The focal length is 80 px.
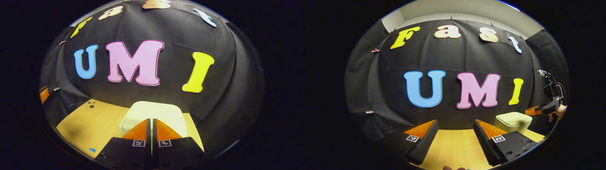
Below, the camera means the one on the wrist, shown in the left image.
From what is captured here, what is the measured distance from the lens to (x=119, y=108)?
2.222 feet

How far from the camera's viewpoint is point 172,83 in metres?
0.46

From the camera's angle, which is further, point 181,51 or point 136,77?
point 136,77

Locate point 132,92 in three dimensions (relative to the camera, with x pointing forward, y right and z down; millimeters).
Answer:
(530, -134, 42)

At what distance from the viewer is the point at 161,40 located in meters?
0.32

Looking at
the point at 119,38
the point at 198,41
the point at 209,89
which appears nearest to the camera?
the point at 198,41

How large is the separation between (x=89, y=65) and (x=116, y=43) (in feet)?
0.94

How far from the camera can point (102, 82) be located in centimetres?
50.5

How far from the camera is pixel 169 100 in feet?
1.77

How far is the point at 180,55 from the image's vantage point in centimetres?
35.2

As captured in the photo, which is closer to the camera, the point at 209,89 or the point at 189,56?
the point at 189,56

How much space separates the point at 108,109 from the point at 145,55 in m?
0.64

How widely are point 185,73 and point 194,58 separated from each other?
0.385 feet

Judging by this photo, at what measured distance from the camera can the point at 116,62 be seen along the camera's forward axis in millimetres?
404

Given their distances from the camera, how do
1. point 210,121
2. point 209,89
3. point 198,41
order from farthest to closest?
point 210,121 → point 209,89 → point 198,41

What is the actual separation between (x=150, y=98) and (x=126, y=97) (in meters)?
0.19

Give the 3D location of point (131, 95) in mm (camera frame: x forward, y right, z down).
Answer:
(553, -151, 68)

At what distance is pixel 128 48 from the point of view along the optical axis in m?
0.36

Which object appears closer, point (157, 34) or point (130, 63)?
point (157, 34)

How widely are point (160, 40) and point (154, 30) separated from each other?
7.6cm

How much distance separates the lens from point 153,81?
457mm

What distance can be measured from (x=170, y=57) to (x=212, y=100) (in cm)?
54.7

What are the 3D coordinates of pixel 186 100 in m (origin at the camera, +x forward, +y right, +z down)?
(0.523, 0.266, 0.118)
